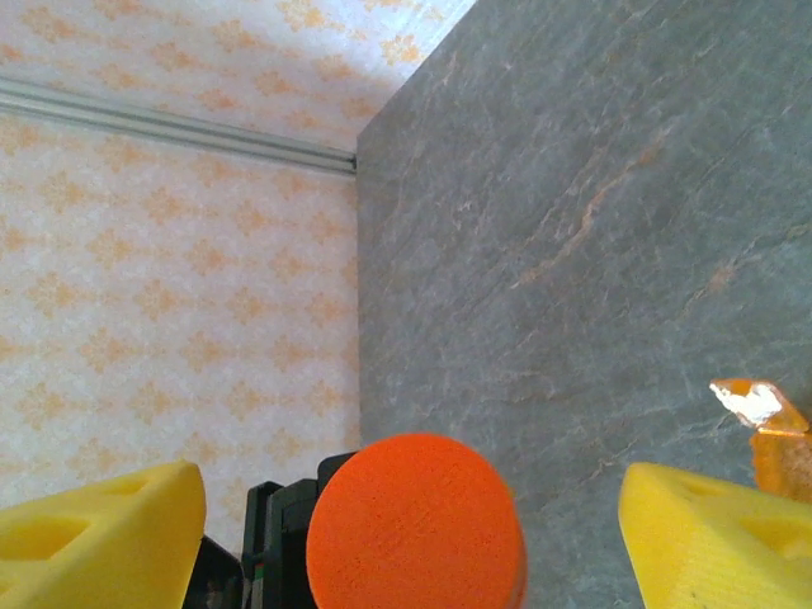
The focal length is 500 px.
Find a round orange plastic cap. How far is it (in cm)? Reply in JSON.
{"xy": [415, 527], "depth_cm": 11.2}
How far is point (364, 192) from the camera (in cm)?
77.0
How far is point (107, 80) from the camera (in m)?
0.653
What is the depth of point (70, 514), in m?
0.070
